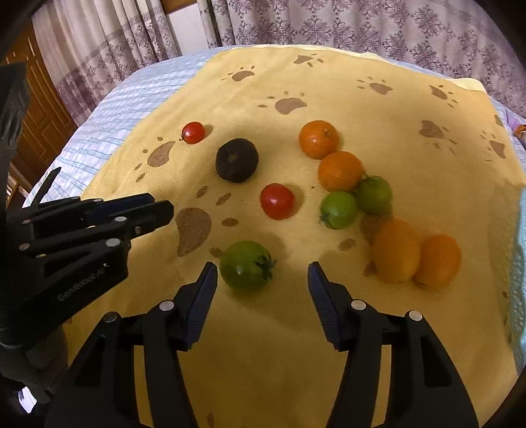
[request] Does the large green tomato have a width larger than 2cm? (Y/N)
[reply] Y
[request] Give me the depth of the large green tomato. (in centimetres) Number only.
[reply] 11.8
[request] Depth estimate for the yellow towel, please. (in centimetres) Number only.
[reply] 20.4
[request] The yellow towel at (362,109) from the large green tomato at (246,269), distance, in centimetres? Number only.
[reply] 23.1
